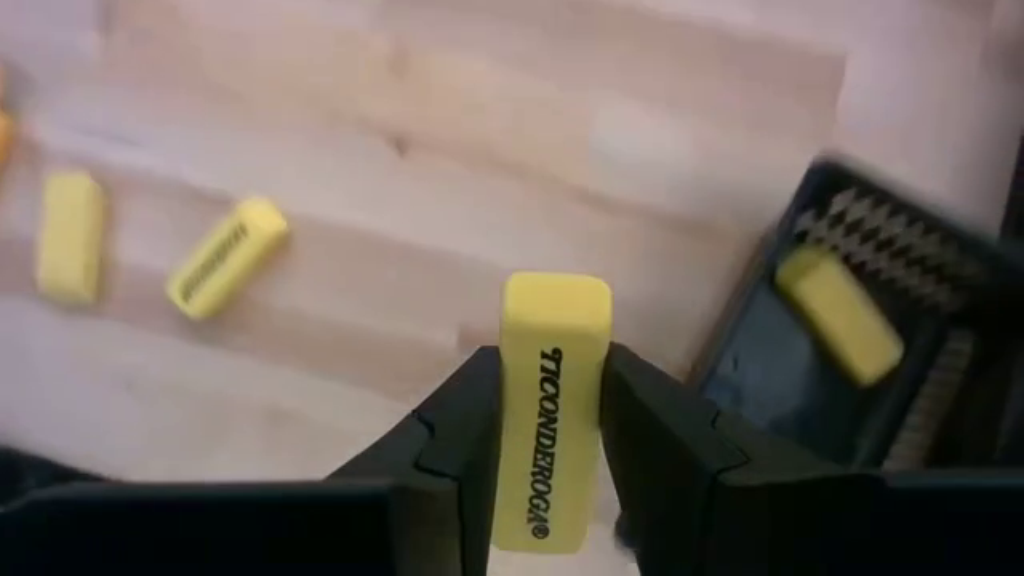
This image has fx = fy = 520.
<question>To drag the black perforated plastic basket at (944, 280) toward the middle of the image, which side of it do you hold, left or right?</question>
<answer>Left.</answer>
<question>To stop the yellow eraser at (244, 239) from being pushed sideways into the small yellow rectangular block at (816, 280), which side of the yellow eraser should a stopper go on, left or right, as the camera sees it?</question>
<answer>Right.</answer>
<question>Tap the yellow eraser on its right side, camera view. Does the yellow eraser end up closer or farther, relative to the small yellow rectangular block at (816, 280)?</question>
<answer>Farther.</answer>
